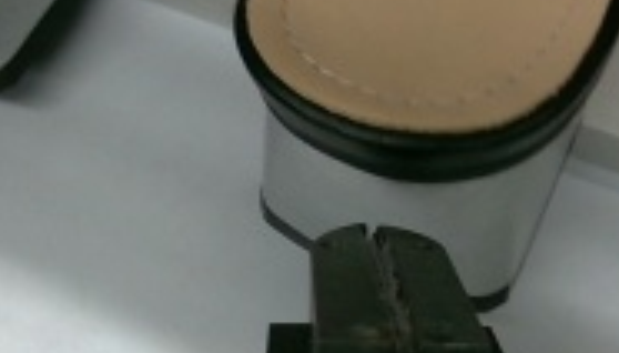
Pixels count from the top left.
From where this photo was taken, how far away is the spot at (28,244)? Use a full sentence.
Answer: In camera coordinates, the spot at (28,244) has a depth of 16.2 centimeters.
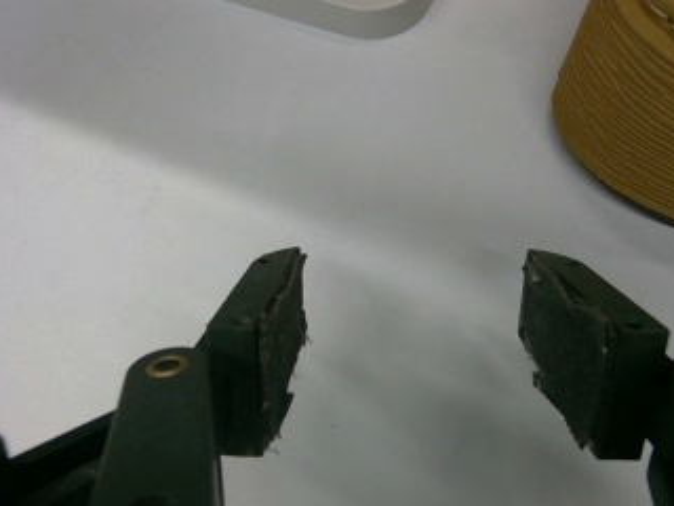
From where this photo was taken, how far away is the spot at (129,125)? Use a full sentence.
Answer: In camera coordinates, the spot at (129,125) has a depth of 16.2 centimeters.
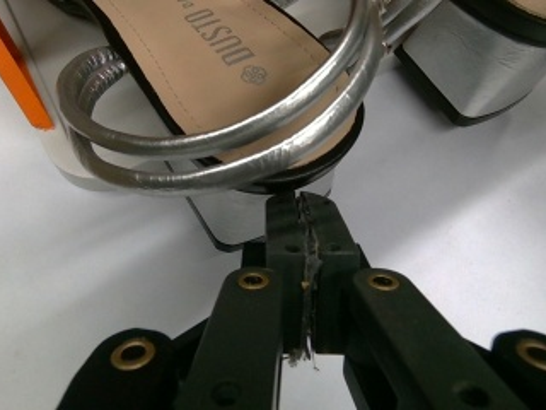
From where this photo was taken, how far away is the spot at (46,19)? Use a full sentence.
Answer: In camera coordinates, the spot at (46,19) has a depth of 16.4 centimeters.
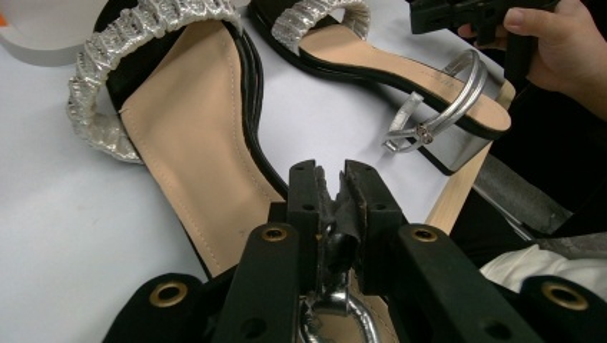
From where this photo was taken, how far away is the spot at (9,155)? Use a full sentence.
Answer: In camera coordinates, the spot at (9,155) has a depth of 15.7 centimeters.
